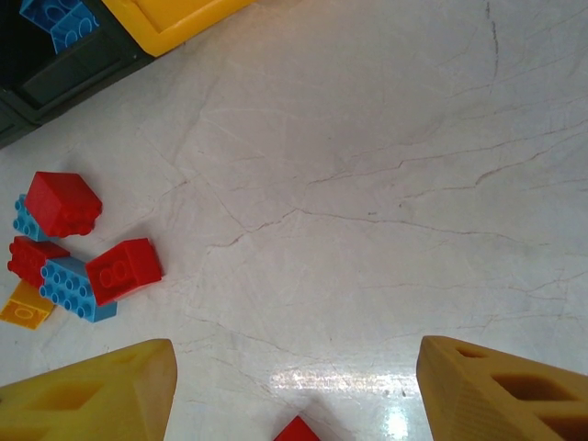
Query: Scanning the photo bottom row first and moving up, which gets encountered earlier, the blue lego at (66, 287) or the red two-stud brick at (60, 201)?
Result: the blue lego
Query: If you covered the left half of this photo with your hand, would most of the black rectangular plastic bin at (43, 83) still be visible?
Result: no
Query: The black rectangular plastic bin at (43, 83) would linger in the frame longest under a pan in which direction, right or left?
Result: left
